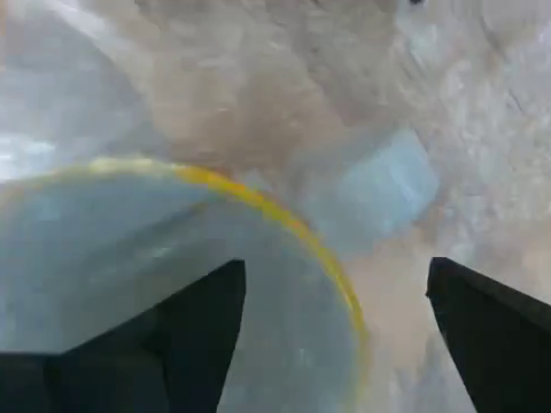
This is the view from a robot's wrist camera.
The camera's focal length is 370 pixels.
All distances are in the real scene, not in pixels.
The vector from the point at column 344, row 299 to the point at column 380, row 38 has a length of 4.8 inches.
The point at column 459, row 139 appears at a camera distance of 6.3 inches.
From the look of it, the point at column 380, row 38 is 6.0 inches from the camera.
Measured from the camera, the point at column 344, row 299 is 7.2 inches away.
